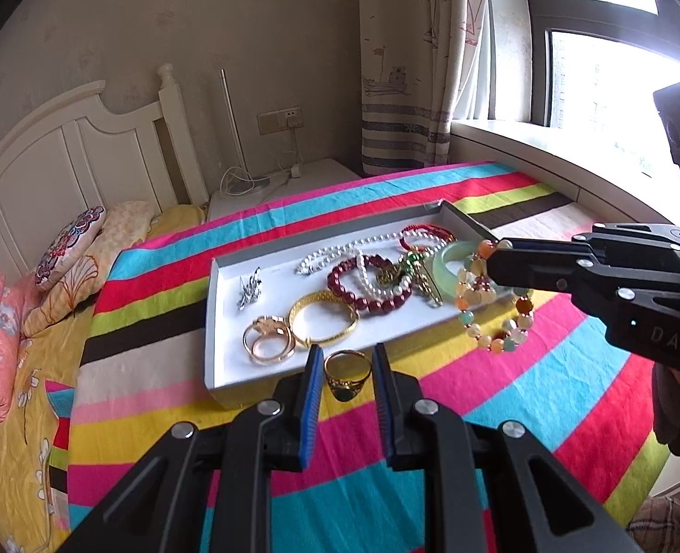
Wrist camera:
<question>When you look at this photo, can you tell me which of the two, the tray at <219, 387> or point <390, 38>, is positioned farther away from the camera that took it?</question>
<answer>Point <390, 38>.</answer>
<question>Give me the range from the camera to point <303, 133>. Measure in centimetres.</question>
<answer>104.5 centimetres.</answer>
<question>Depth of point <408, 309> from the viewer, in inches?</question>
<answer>9.8 inches.</answer>
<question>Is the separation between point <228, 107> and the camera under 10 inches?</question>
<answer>Nope.</answer>
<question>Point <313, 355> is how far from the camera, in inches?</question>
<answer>4.5 inches.</answer>
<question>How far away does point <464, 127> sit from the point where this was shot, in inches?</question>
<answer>24.7 inches.</answer>
